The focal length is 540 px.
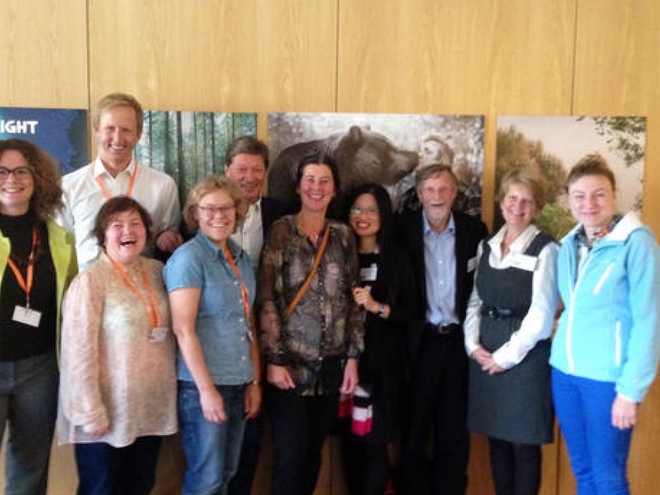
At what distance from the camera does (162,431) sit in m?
2.24

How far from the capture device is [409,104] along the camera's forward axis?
3.18m

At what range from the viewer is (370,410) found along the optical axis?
276cm

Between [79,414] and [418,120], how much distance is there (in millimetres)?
2325

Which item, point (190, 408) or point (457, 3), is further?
point (457, 3)

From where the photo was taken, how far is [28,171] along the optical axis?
83.7 inches

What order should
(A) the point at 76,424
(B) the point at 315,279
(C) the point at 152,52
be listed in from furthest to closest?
(C) the point at 152,52
(B) the point at 315,279
(A) the point at 76,424

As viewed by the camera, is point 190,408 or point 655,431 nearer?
point 190,408

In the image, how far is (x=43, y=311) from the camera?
2.15 m

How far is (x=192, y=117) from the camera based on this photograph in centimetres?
301

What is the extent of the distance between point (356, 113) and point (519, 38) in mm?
1049

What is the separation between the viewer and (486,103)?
323 centimetres

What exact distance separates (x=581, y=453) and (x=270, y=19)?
2707mm

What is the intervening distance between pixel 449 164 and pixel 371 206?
2.56 ft

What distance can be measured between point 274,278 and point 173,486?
154cm

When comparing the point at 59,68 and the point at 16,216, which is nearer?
the point at 16,216

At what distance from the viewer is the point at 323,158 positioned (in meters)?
2.60

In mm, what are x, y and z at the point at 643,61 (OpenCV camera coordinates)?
(1851, -1098, 3282)

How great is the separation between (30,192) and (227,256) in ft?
2.72

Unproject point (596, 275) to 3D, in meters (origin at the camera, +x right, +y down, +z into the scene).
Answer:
(1.13, 0.12, 2.35)

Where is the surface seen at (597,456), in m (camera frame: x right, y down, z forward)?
(1.15, 0.90, 2.38)

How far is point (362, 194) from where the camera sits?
2753 millimetres

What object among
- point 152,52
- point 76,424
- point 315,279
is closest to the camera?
point 76,424
